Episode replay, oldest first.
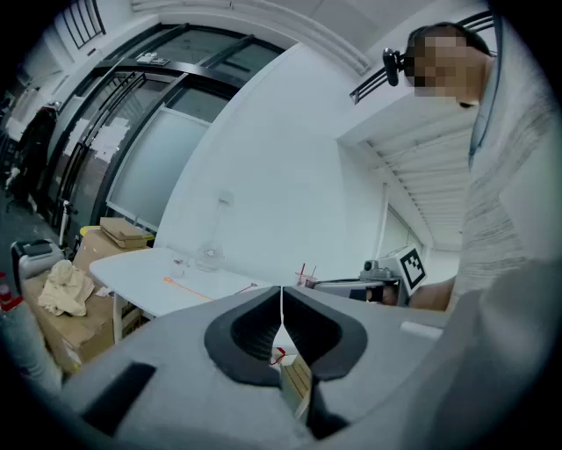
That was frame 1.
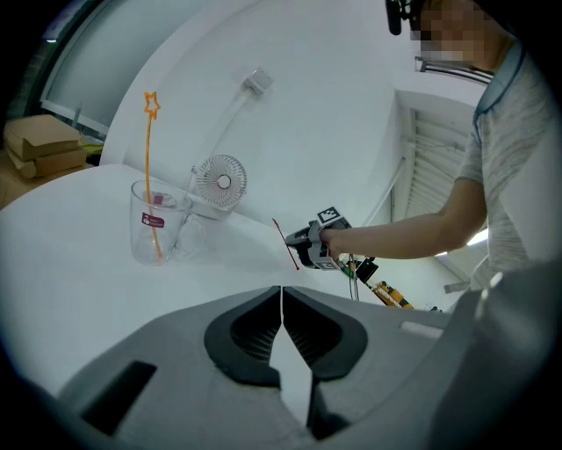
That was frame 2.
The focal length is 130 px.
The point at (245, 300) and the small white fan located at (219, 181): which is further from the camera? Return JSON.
{"estimate": "small white fan located at (219, 181)"}
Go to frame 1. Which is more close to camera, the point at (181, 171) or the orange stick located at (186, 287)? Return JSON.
{"estimate": "orange stick located at (186, 287)"}
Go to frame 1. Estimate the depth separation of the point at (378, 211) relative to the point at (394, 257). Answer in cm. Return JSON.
{"estimate_cm": 152}
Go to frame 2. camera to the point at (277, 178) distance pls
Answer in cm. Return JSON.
{"estimate_cm": 63}
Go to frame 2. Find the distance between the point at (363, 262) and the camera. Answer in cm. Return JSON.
{"estimate_cm": 300}
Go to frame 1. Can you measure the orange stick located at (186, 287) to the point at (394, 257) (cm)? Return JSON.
{"estimate_cm": 66}
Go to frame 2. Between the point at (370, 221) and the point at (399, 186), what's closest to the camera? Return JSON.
{"estimate": "point at (370, 221)"}
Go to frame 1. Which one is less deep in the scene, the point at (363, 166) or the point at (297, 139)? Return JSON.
{"estimate": "point at (297, 139)"}
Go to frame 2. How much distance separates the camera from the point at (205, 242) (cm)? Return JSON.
{"estimate_cm": 27}
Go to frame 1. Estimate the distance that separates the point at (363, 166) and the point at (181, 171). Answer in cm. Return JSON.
{"estimate_cm": 216}
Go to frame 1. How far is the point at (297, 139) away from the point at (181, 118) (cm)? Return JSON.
{"estimate_cm": 132}
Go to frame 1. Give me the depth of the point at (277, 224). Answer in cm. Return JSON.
{"estimate_cm": 108}
